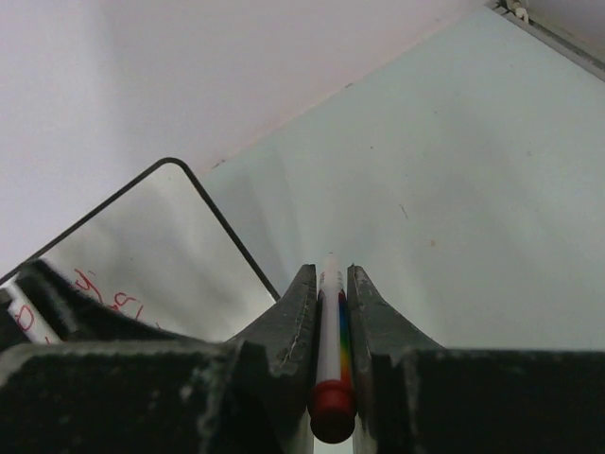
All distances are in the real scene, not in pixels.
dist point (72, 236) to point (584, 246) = 18.4 inches
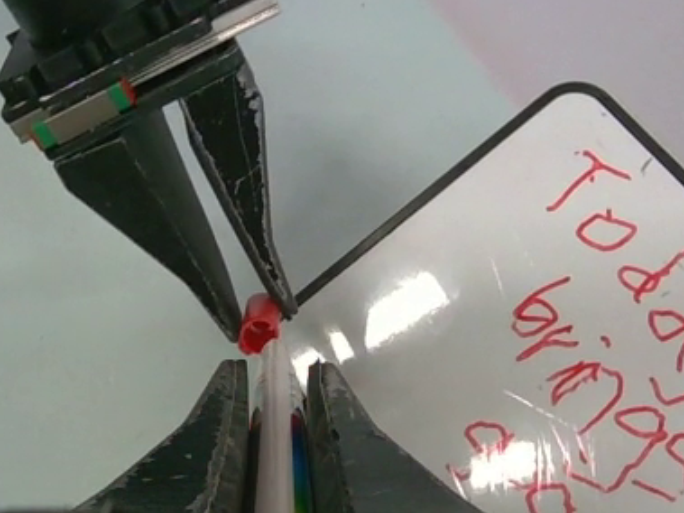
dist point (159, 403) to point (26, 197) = 5.1 inches
